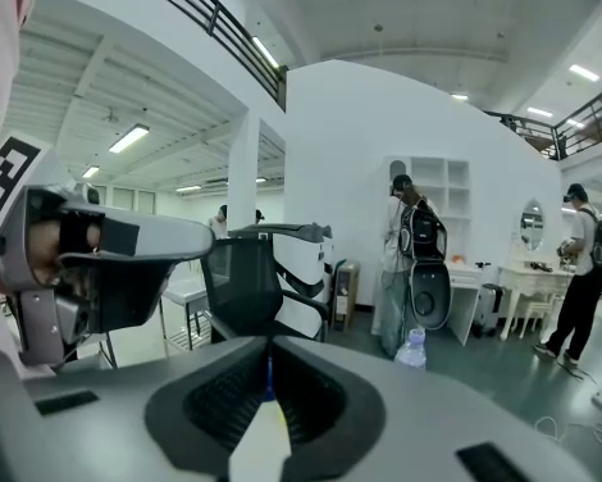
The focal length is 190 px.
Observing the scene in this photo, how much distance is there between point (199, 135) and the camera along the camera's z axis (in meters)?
2.54

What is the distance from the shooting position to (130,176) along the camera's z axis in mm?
3783

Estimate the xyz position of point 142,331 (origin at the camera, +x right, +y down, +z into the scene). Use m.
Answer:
(-1.742, 1.040, 1.603)

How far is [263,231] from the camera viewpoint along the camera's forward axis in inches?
50.01

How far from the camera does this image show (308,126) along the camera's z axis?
2458mm

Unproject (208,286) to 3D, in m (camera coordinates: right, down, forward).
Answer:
(-0.431, 0.217, 0.821)

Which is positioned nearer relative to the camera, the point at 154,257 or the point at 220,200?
the point at 154,257

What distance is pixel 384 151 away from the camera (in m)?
2.15

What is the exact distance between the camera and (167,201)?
496.5 centimetres

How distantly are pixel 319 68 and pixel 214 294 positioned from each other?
3.27m

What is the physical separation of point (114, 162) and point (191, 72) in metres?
3.75

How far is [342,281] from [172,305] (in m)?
2.27

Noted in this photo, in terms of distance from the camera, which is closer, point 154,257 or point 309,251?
point 154,257

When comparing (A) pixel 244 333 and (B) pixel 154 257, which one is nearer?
(B) pixel 154 257

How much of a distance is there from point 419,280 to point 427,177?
1272mm

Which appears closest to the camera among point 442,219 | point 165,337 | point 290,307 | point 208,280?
point 208,280

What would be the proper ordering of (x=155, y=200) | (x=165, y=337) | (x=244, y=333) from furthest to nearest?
(x=155, y=200)
(x=165, y=337)
(x=244, y=333)

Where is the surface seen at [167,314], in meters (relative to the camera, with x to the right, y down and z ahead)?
(-1.672, 0.955, 1.991)

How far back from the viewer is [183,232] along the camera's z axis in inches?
4.67

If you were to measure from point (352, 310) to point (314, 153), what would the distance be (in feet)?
6.61

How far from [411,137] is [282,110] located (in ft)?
5.74

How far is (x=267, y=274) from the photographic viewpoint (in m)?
1.13

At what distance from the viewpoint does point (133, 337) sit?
1.44 m
